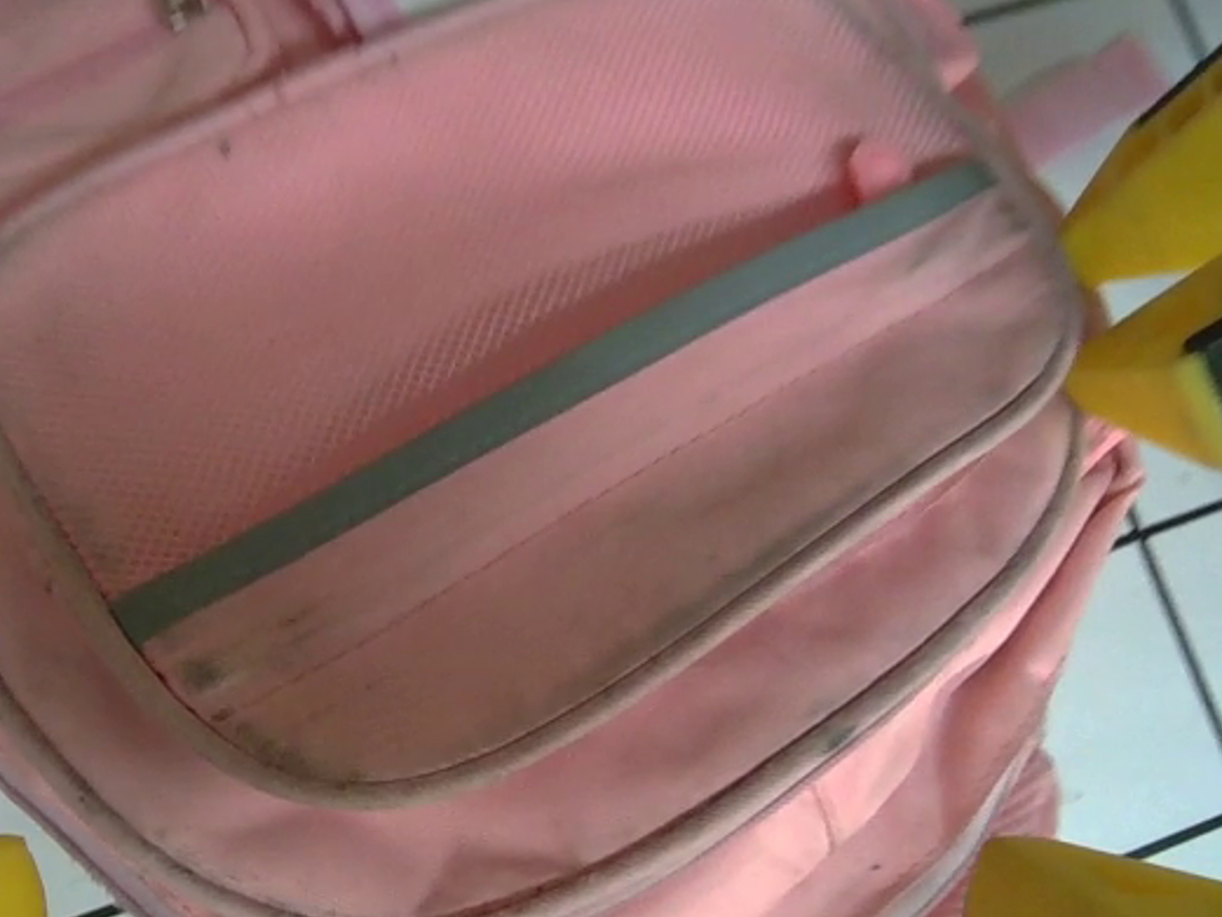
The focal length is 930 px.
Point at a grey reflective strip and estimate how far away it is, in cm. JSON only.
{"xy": [646, 341], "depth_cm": 18.5}
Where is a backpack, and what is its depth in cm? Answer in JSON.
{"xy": [474, 481], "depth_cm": 17.7}
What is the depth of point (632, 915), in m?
0.174
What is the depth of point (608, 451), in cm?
18.0
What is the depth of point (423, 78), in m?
0.211
